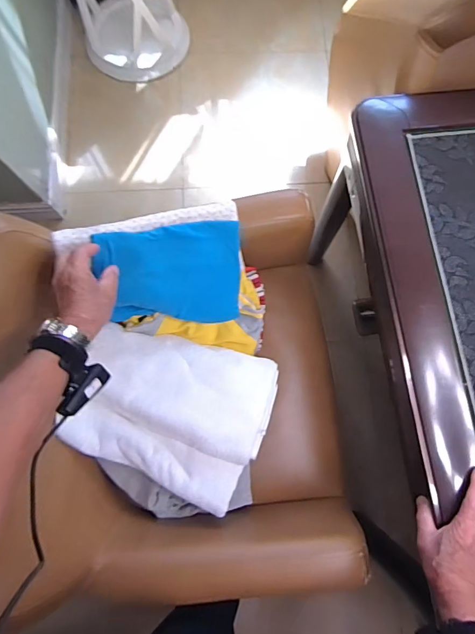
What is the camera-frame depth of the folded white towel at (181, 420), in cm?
74.8
